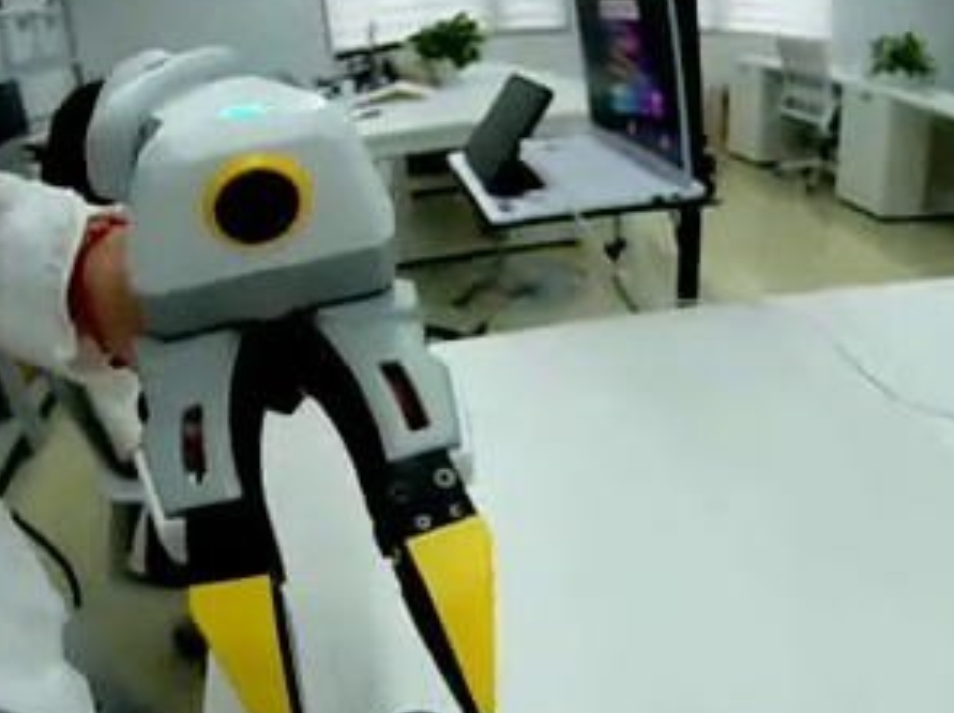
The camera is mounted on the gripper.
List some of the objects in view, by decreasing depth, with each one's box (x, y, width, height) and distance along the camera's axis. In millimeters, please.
white office chair: [774, 39, 68, 150], 3272 mm
green potted plant: [870, 32, 68, 48], 2734 mm
green potted plant: [408, 13, 77, 71], 2716 mm
white desk: [357, 61, 231, 100], 2039 mm
black monitor: [466, 74, 86, 122], 803 mm

